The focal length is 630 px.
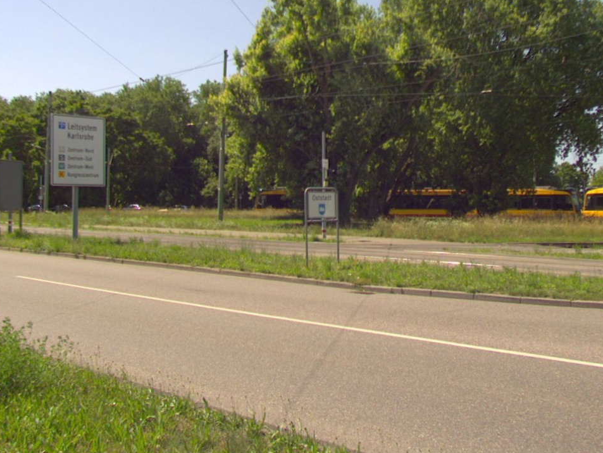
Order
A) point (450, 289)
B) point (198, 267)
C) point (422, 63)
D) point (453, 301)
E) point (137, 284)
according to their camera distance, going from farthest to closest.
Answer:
point (422, 63) → point (198, 267) → point (137, 284) → point (450, 289) → point (453, 301)

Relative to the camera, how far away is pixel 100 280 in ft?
44.7

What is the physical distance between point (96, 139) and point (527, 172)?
26.8 metres

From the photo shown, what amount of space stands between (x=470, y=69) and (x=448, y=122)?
174 inches

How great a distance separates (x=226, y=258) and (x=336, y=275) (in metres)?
3.95

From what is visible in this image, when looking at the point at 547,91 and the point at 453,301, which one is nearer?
the point at 453,301

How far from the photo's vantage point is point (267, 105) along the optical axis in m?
36.9

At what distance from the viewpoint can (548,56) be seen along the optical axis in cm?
3987

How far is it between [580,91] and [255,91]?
19749 millimetres

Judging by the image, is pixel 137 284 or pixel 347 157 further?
pixel 347 157

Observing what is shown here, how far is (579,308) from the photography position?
9.75 meters

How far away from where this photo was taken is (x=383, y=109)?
32972 mm

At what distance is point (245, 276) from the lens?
14316 millimetres

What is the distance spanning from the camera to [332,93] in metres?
36.9

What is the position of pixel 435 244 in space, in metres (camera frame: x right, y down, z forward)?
(5.43, 0.68, 25.65)

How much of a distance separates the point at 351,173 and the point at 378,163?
291 inches

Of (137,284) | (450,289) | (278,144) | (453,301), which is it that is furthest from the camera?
(278,144)

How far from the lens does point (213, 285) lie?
12947mm

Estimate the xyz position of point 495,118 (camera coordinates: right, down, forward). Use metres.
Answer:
(11.71, -6.29, 37.59)

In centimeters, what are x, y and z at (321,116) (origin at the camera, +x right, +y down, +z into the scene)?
(119, -636, 3743)

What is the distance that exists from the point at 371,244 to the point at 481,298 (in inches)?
563

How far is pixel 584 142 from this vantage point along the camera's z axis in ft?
121

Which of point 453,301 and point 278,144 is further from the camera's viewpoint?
point 278,144
